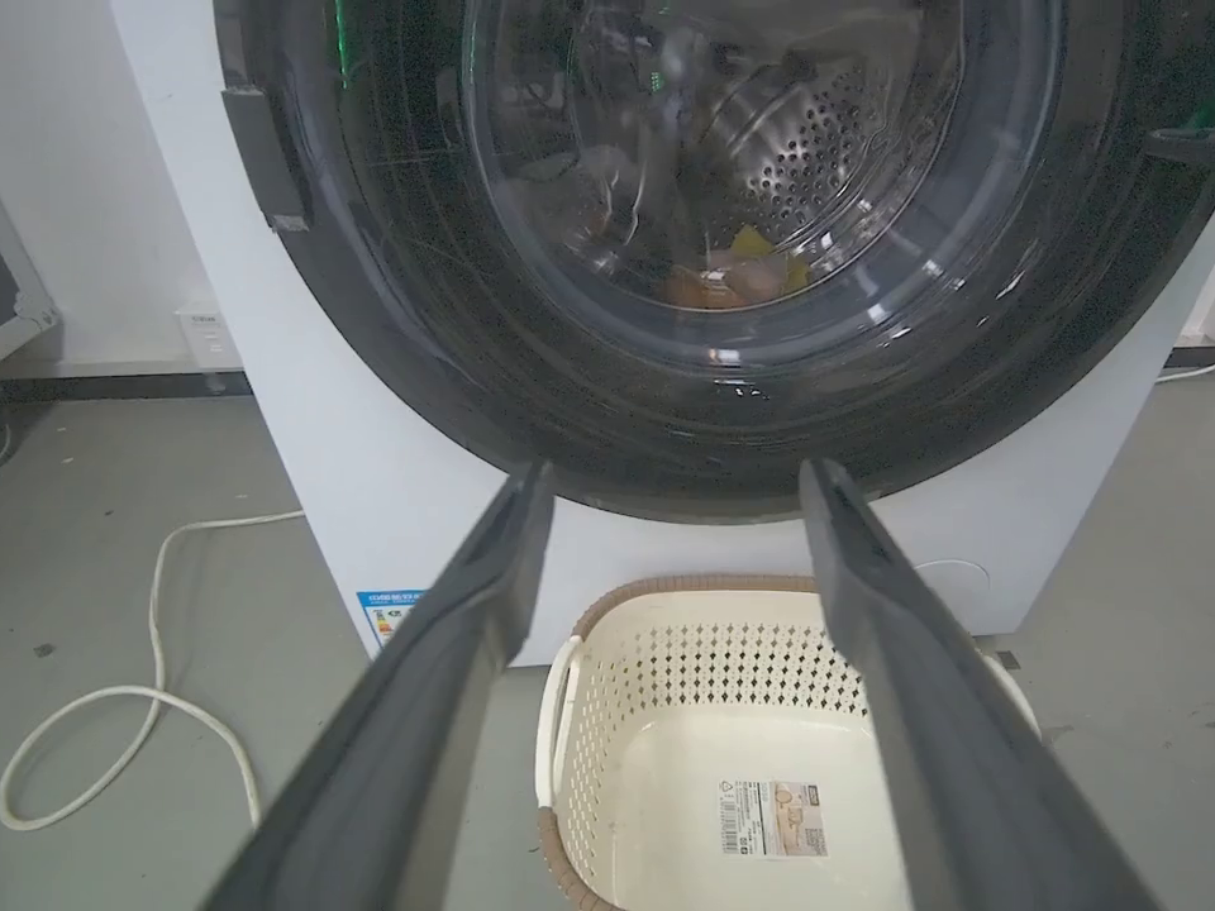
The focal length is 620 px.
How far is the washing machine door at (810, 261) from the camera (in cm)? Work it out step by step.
Real span ≈ 47.5 cm
Edges: (294, 261), (1183, 261)
Span in pixels = 1183 - 294 = 889 px
Depth = focal length × real span / span in pixels = 620 × 47.5 / 889 = 33.1 cm
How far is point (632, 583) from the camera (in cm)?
48.5
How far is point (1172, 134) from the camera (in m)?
0.293
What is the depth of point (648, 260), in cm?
39.1
